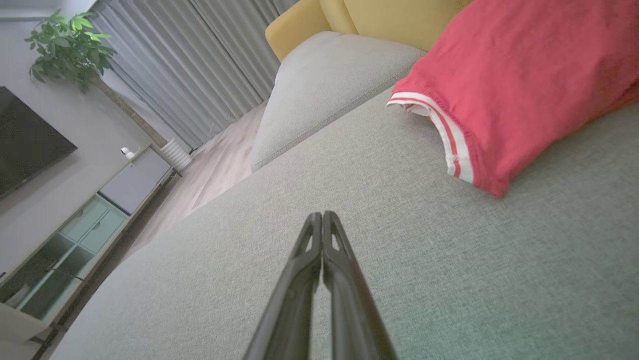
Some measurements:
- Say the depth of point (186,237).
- ~41 cm.
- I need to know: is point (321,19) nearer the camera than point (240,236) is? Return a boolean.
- False
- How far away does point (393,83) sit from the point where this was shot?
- ~56 cm.
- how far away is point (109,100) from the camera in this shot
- ~281 cm.
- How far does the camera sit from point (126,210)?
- ~216 cm.
